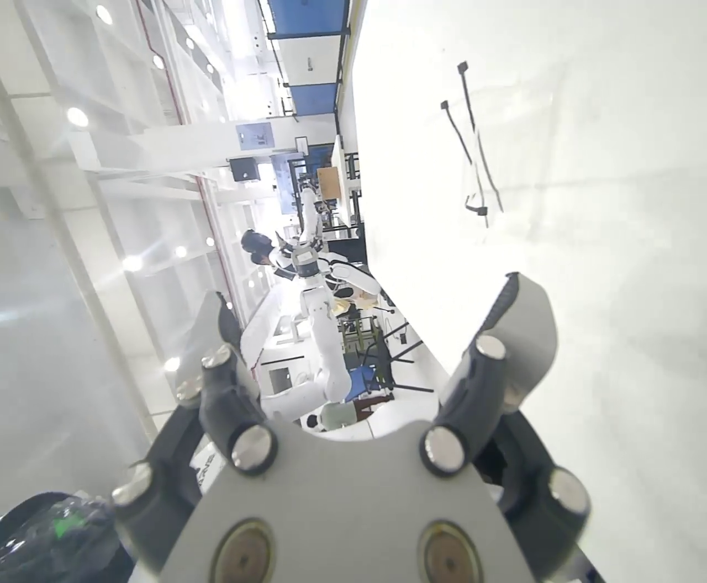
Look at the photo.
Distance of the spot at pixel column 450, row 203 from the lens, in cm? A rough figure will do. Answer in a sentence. Relative to the camera, the spot at pixel column 450, row 203 sits at a depth of 27 cm.
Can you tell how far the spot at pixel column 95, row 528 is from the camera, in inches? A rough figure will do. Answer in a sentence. Seen from the camera, the spot at pixel column 95, row 528 lies at a depth of 17 in.
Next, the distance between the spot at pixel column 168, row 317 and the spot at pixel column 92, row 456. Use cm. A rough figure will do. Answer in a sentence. The segment joining the spot at pixel column 168, row 317 and the spot at pixel column 92, row 456 has a length of 206 cm.
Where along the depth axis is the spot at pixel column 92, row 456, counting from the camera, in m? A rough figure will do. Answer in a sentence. The range from the camera to the spot at pixel column 92, row 456 is 3.35 m.
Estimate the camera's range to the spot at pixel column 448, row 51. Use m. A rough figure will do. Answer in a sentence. The spot at pixel column 448, row 51 appears at a camera distance of 0.23 m.
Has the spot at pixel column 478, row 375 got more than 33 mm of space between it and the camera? Yes
